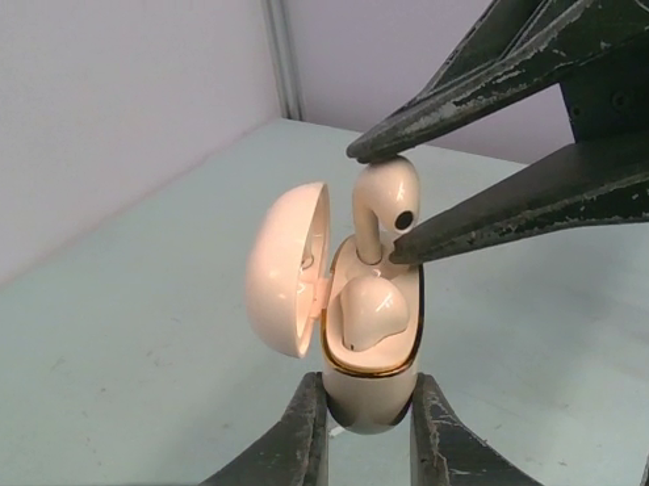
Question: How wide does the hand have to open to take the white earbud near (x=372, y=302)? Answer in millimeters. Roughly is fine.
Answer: Roughly 14 millimeters

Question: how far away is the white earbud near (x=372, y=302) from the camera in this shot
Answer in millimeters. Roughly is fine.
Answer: Roughly 118 millimeters

